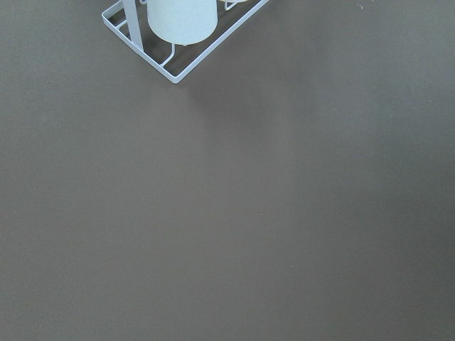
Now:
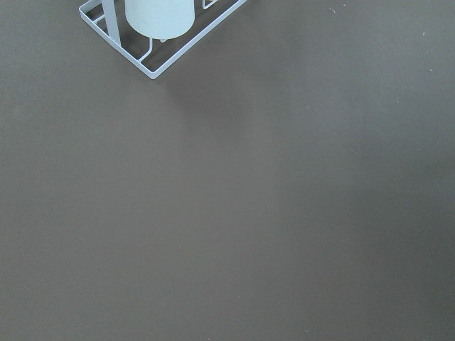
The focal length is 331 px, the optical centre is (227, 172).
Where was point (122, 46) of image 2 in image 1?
[144, 51]
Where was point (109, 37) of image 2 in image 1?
[132, 42]
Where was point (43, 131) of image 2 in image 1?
[68, 138]
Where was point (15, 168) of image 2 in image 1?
[42, 175]
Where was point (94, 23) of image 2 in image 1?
[117, 28]
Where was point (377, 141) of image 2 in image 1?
[408, 144]
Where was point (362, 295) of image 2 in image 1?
[391, 306]
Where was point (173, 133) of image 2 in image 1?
[195, 138]
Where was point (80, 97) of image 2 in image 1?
[104, 104]
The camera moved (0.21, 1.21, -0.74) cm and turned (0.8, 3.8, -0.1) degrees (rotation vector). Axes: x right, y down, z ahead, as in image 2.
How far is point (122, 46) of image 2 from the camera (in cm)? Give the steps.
Match in image 1: (144, 51)
Lens distortion: small
With the camera's turn undone = (144, 51) rotated by (-0.8, -3.8, 0.1) degrees = (121, 54)
Shift in y = 54 − 46 = 8 px, too small to triangulate
Depth ≈ 42.3 cm
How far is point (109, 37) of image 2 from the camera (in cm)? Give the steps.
Match in image 1: (132, 42)
Lens distortion: small
With the camera's turn undone = (132, 42) rotated by (-0.8, -3.8, 0.1) degrees = (109, 44)
Shift in y = 44 − 37 = 7 px, too small to triangulate
Depth ≈ 40.9 cm
